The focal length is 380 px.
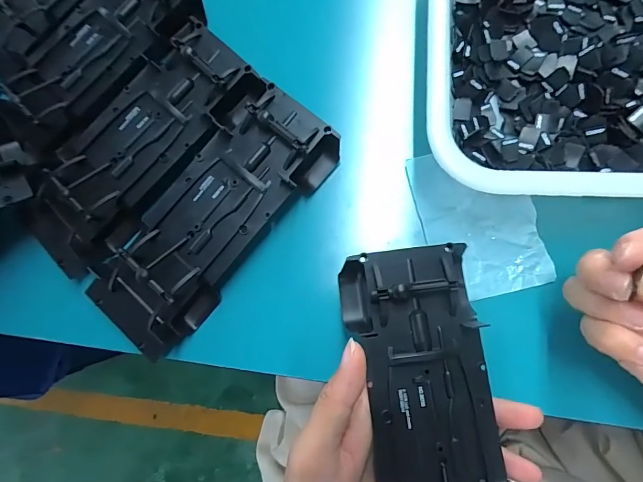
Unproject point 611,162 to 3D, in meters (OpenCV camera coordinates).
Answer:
(0.173, -0.047, 0.230)

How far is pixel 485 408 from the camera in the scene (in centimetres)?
20.9

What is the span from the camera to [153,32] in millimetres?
283

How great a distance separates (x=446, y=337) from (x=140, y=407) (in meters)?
1.03

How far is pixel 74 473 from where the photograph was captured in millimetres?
994

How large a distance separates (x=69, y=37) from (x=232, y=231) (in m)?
0.20

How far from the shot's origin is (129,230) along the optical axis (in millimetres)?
278

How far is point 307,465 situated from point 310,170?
17.6 cm

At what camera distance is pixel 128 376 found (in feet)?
3.93

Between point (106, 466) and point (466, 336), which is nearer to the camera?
point (466, 336)

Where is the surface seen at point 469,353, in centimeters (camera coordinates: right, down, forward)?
(8.2, 6.3, 21.4)

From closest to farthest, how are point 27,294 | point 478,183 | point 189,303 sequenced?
point 478,183 < point 189,303 < point 27,294

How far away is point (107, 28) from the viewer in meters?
0.29

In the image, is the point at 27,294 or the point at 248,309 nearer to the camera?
the point at 248,309

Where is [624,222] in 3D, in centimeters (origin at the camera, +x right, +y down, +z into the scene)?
(19.3, -1.1, 24.4)

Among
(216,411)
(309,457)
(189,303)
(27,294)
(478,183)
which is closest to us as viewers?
(309,457)

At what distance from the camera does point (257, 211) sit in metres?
0.25

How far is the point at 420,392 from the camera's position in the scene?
0.21m

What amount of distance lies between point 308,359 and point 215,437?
0.91 meters

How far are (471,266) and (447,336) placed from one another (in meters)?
0.06

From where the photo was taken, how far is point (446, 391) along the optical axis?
209 mm

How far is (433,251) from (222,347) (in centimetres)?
15.3

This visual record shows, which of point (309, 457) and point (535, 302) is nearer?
point (309, 457)
